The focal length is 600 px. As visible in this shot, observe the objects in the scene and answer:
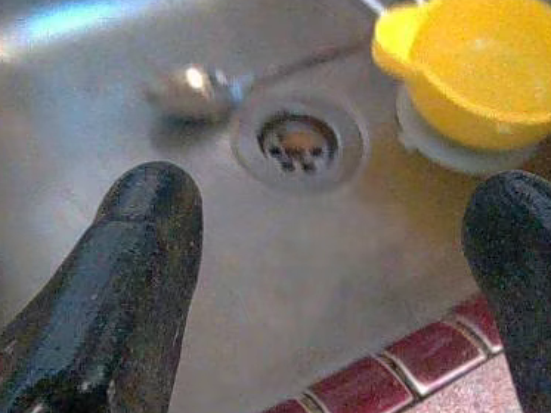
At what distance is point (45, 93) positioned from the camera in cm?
35.7

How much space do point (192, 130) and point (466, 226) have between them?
0.930ft

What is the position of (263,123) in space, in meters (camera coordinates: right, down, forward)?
(-0.008, -0.054, 0.381)

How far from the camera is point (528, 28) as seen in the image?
1.155 feet

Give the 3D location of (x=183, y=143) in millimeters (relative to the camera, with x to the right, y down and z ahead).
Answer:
(-56, -39, 367)

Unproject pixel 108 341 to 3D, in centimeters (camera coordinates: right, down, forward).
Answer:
(-1.7, 1.4, 6.4)

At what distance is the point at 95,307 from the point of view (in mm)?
67

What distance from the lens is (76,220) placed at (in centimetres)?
32.6

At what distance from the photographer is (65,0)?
1.186 ft

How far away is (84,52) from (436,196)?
23.6 cm

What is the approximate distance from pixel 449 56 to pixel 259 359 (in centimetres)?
20.3

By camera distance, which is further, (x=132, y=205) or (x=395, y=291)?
(x=395, y=291)

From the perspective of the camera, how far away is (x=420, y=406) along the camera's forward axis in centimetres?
12.6

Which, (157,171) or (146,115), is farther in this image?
(146,115)

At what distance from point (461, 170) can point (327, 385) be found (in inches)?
9.93

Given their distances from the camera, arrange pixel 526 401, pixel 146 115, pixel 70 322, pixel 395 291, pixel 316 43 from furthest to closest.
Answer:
pixel 316 43
pixel 146 115
pixel 395 291
pixel 526 401
pixel 70 322

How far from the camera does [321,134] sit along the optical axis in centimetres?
38.0

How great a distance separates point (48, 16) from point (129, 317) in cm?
34.1

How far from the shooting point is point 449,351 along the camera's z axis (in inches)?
5.26

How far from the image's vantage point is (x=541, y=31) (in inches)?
13.78

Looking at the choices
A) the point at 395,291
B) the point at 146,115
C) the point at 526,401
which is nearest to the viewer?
the point at 526,401

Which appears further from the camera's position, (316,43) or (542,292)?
(316,43)

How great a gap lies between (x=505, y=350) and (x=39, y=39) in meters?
0.342
